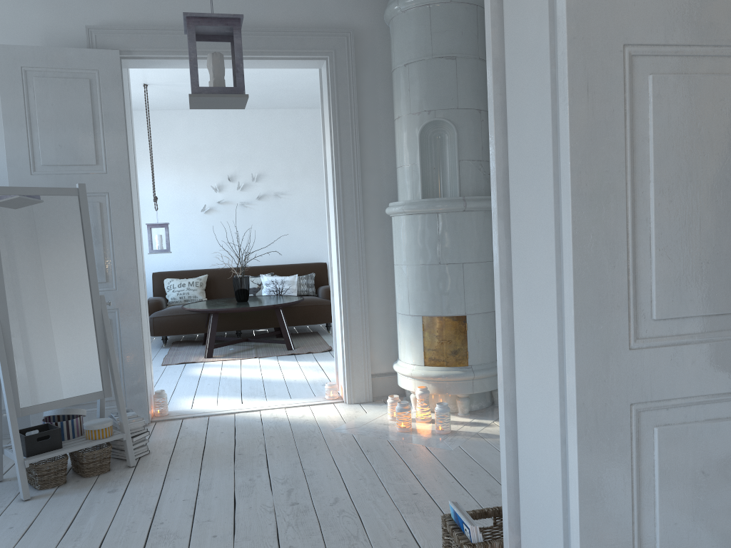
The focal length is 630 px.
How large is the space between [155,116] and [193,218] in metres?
1.32

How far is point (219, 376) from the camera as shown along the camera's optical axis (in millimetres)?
5458

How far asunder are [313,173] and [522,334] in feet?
22.7

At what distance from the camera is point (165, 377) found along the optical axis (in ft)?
18.1

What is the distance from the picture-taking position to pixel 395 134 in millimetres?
4076

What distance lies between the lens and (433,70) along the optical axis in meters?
3.79

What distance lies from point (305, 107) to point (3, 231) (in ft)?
18.0

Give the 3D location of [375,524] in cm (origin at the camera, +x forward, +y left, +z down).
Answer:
(251, -4, 95)

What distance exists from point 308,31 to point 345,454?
267cm

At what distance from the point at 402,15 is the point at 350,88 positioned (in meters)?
0.57

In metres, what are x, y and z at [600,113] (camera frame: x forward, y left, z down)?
(1.24, -0.46, -0.34)

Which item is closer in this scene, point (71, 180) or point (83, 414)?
point (83, 414)

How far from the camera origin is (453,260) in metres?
3.81

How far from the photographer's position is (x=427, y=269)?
386 cm

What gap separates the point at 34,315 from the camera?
313 cm

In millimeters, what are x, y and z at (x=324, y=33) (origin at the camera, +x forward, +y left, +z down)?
(4132, 268, -1649)

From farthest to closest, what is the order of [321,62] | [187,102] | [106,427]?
1. [187,102]
2. [321,62]
3. [106,427]

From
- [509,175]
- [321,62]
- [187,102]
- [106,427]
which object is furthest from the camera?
[187,102]

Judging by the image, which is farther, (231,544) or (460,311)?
(460,311)

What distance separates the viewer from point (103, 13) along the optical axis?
3913 mm

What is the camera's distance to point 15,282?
308 cm

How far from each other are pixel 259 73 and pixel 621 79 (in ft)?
18.4

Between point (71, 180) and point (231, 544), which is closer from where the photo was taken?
point (231, 544)
